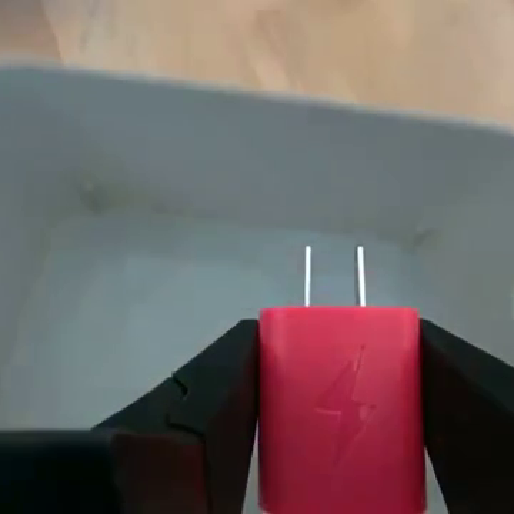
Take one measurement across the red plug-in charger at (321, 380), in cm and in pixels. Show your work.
Physical size ≈ 3.0 cm
Edge pixels: (260, 380), (419, 380)
Apparent size = 419 - 260 = 159 px
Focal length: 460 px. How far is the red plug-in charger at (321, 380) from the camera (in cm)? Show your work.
Distance = focal length * physical size / apparent size = 460 * 3.0 / 159 = 8.7 cm
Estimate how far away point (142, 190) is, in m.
0.194
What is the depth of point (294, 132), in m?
0.155
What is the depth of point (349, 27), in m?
0.271
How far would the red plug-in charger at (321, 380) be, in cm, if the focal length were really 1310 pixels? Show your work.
Distance = focal length * physical size / apparent size = 1310 * 3.0 / 159 = 24.7 cm
